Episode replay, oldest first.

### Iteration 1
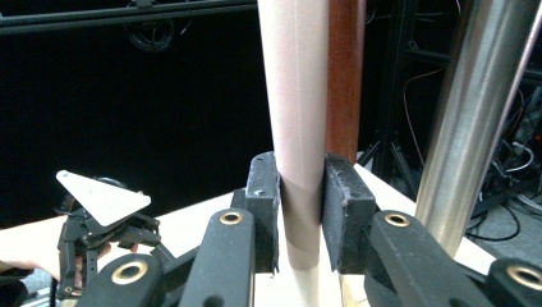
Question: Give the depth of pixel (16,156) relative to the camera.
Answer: Its depth is about 911 mm.

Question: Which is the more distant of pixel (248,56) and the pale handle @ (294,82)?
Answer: Pixel (248,56) sits farther back.

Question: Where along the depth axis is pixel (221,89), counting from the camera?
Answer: That's 1090 mm.


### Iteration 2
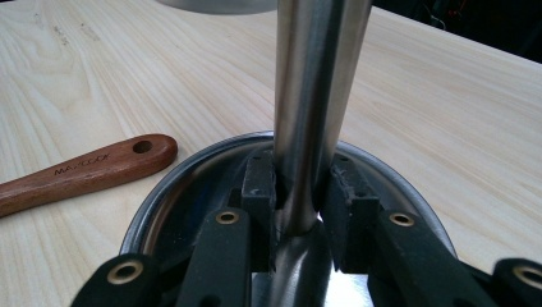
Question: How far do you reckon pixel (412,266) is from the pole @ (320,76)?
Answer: Looks like 42 mm.

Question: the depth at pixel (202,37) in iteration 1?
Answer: Its depth is about 976 mm.

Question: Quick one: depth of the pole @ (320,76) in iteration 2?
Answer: Estimated at 60 mm.

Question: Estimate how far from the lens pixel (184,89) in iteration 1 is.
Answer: Its depth is about 1031 mm.

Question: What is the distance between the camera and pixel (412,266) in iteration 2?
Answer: The depth is 52 mm.

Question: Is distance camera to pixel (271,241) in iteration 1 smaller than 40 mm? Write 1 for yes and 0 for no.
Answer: 0

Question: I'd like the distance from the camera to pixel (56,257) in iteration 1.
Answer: Around 325 mm.

